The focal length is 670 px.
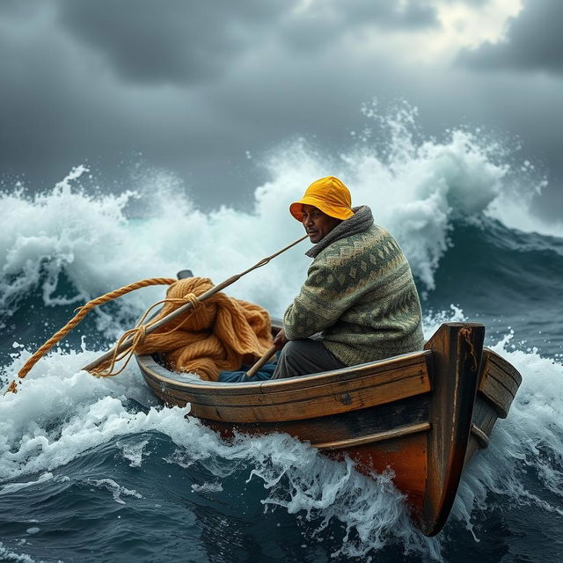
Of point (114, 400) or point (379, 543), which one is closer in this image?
point (379, 543)

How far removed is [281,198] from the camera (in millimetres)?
12383

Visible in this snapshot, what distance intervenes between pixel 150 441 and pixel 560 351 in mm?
4597

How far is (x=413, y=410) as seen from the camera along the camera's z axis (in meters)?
3.34

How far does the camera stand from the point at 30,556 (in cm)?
316

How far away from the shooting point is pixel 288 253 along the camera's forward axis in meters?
11.2

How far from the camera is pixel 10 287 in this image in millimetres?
9188

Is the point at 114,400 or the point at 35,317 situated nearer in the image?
the point at 114,400

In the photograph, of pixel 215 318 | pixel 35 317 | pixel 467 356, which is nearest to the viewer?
pixel 467 356

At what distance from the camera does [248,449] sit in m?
4.12

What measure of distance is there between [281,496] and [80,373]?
235 cm

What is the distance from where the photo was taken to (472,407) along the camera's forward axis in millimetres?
3127

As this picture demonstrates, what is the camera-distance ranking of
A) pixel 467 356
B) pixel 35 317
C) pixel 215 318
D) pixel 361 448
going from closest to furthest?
1. pixel 467 356
2. pixel 361 448
3. pixel 215 318
4. pixel 35 317

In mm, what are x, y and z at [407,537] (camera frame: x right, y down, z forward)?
(654, 1328, 3471)

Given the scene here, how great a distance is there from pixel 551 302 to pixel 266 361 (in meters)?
5.65

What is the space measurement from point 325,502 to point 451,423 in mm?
903

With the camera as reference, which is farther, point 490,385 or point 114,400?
point 114,400

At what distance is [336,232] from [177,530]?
1791 mm

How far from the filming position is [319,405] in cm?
363

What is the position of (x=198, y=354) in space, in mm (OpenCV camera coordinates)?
(-672, 586, 5414)

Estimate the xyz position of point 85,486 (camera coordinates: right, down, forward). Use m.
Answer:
(-1.12, 1.18, 3.84)

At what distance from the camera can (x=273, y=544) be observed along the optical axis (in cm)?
342

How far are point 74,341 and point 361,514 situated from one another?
5564 mm
